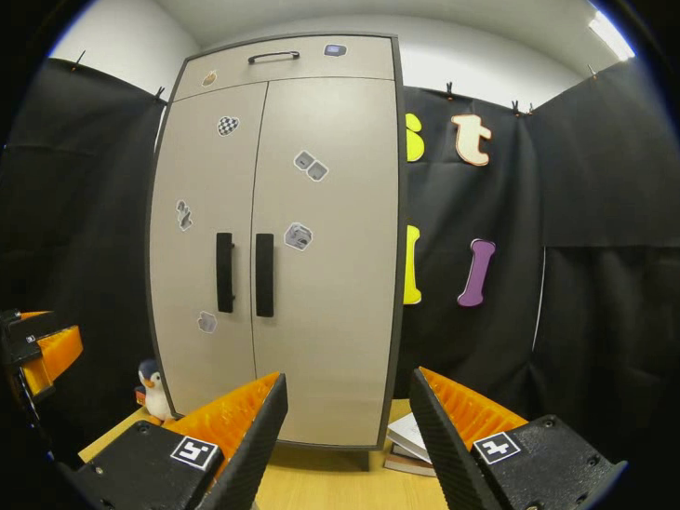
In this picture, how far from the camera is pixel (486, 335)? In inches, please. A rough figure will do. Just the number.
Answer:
41
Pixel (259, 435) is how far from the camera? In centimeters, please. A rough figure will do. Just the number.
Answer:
9
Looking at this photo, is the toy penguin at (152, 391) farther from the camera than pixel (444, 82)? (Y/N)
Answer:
N
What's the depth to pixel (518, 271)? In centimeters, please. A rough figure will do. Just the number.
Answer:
102
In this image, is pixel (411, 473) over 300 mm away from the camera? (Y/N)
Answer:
Y
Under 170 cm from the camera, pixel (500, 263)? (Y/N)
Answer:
Y
